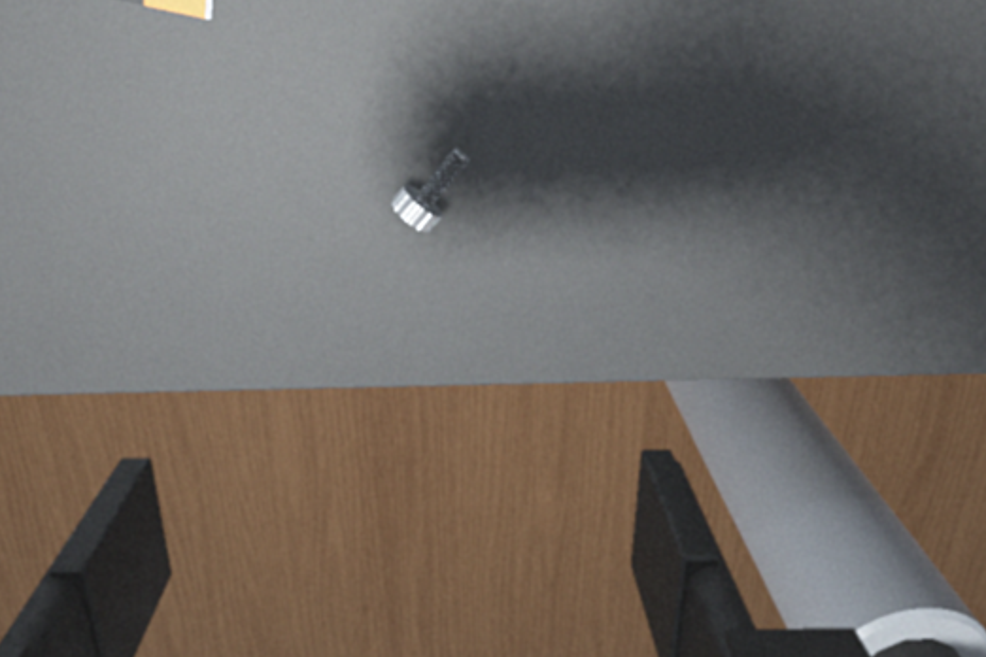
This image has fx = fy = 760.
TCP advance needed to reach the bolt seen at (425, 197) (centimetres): 17.0
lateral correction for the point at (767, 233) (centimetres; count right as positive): 14.1
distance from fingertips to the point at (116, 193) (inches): 8.6
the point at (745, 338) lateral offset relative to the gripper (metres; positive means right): 0.139
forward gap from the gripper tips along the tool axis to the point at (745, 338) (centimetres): 18.7
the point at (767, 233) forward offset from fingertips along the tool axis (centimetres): 18.5
